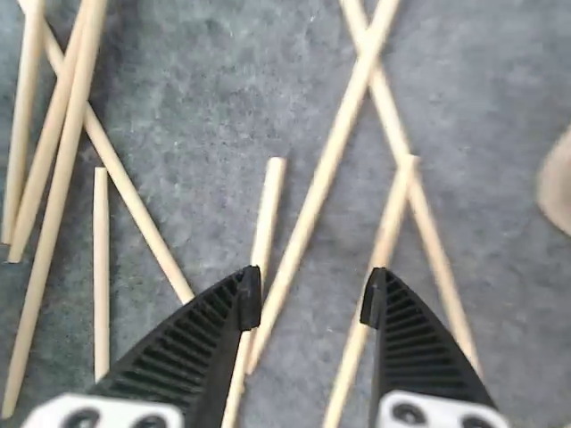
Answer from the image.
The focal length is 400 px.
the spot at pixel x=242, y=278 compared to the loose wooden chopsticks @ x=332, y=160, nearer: the spot at pixel x=242, y=278
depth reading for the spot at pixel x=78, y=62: 146 mm
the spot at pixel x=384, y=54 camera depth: 152 mm
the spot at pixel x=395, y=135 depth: 154 mm
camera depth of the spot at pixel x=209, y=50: 153 mm
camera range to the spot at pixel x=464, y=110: 154 mm
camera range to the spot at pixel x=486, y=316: 166 mm
